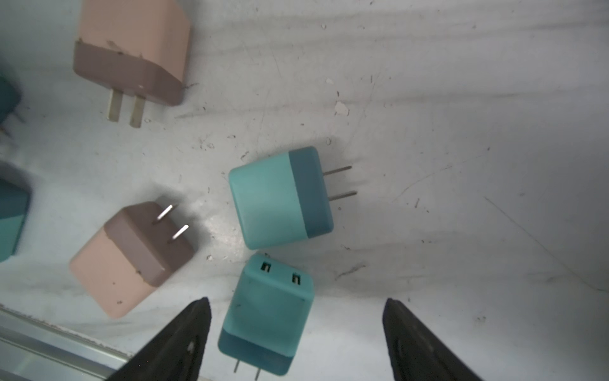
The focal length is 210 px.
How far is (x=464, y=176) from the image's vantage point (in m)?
0.124

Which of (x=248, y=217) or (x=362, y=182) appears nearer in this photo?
(x=248, y=217)

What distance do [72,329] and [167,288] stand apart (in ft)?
0.236

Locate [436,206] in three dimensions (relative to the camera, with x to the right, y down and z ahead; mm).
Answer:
(82, 9, 126)

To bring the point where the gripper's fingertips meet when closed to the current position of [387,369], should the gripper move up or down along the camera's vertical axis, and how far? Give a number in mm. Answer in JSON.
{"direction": "down", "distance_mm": 55}

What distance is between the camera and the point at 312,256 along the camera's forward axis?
5.16 inches

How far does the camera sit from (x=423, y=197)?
0.412ft

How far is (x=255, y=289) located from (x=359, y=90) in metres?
0.114

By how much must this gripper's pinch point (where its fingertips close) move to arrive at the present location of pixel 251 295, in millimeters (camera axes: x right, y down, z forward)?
(-23, -3, 8)

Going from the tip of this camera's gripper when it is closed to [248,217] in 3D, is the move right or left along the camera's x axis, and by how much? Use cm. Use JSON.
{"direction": "left", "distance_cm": 2.5}

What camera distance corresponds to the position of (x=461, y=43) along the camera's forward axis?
0.386 ft

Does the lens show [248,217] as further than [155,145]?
No

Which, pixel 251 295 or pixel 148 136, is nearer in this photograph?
pixel 251 295

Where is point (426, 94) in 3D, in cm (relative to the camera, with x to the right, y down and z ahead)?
(7.3, -5.1, 12.1)

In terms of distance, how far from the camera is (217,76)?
4.85 inches

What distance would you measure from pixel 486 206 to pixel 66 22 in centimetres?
26.5

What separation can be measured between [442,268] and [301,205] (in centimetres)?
9.8

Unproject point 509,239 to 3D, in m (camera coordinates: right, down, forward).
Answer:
(0.125, 0.027, 0.126)

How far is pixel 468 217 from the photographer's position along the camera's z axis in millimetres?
126

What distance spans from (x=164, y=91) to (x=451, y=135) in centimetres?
15.9

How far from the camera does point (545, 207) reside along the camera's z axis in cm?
12.4

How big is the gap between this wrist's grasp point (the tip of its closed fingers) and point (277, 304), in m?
0.014

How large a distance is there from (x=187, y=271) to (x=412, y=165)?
14.9cm

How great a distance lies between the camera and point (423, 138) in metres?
0.123

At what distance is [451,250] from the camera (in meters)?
0.128
